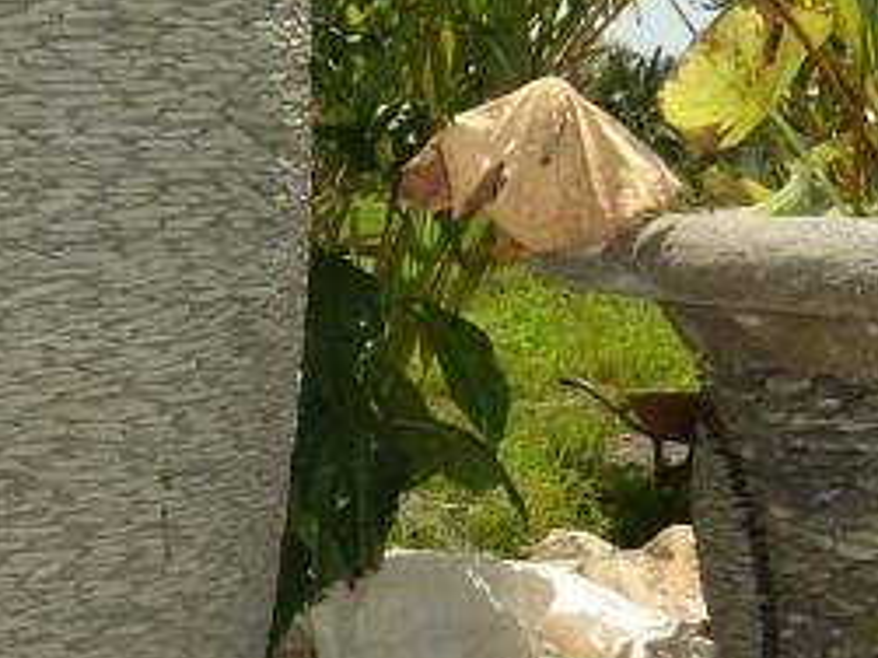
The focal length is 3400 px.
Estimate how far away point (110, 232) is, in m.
2.74
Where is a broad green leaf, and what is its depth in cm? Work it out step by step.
Pixel: (736, 75)
Edges: (676, 127), (809, 12)
Size in the image = sqrt((809 - 676)^2 + (127 - 12)^2) = 176 px
Physical size ≈ 17.7 cm
Depth = focal length * physical size / size in the image = 3400 * 17.7 / 176 = 341.9 cm
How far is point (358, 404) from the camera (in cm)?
386.8
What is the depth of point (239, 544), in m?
2.87
